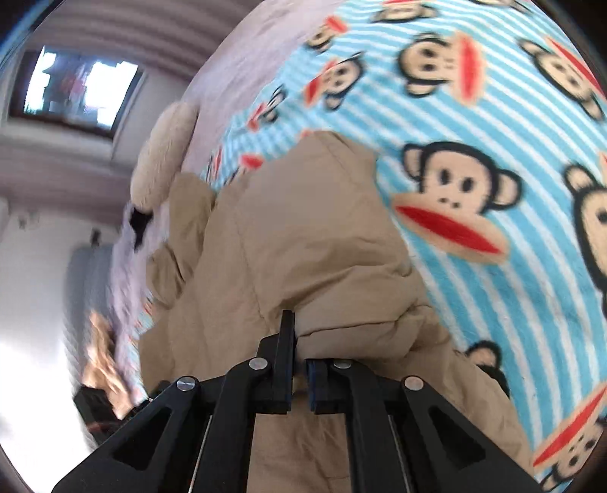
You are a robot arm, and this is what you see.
Relative to the camera, the spot at (x=108, y=302) sits at a depth of 42.7 inches.
The spot at (x=298, y=418) sits 5.6 inches from the camera.
From the lens, the spot at (x=212, y=153) is about 15.1 inches away.
In this photo, of the spot at (x=341, y=296) and the spot at (x=213, y=198), the more distant one is the spot at (x=213, y=198).
The actual distance between the spot at (x=213, y=198) and the spot at (x=341, y=296) is close to 9.0 inches.
